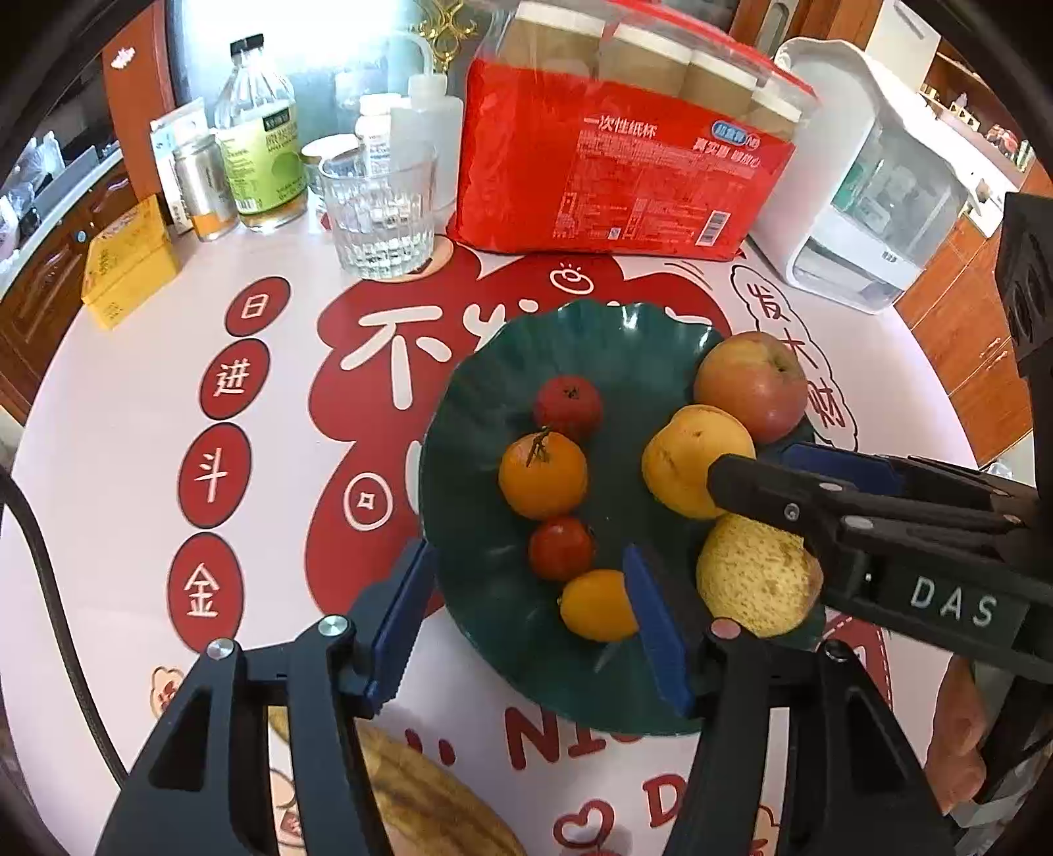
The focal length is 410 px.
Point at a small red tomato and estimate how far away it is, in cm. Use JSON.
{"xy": [561, 548], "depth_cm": 16.5}
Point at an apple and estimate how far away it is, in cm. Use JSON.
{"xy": [751, 376], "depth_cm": 18.6}
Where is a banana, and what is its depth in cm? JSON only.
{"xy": [393, 765], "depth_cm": 11.1}
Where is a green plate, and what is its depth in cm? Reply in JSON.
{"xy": [642, 357], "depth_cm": 23.8}
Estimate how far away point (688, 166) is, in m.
0.230
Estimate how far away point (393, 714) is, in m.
0.143
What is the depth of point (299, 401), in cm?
20.9
